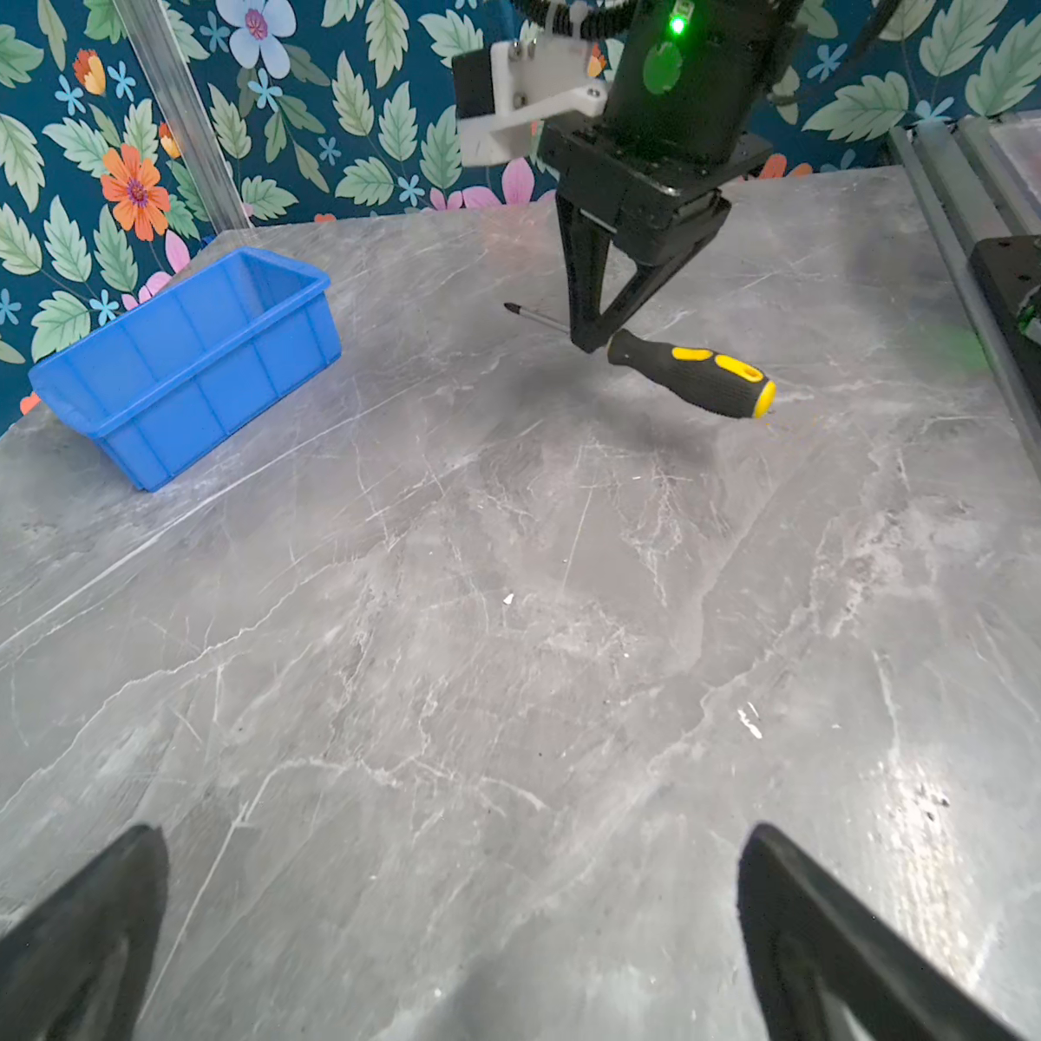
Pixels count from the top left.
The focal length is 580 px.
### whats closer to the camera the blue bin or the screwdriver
screwdriver

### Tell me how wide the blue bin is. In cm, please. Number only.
19.2

